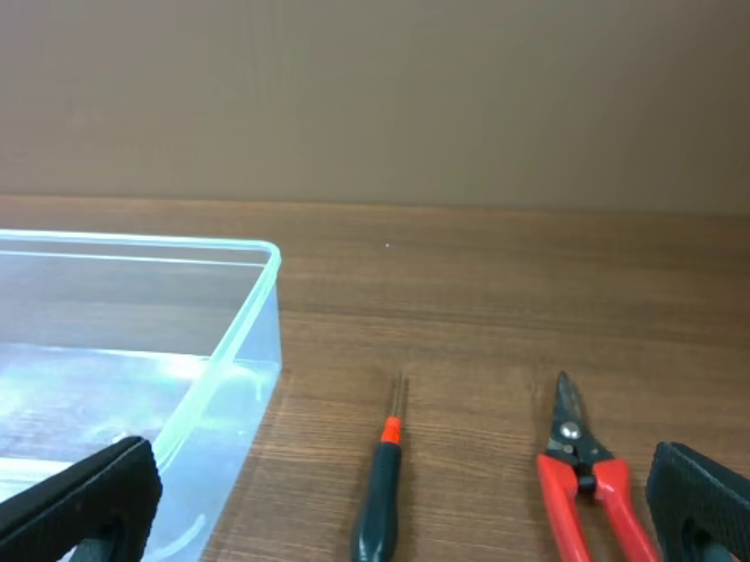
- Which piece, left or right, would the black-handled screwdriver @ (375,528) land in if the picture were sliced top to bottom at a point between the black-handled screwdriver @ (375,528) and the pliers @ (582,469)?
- Left.
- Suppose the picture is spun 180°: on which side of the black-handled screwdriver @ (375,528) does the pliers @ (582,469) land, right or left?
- Left.
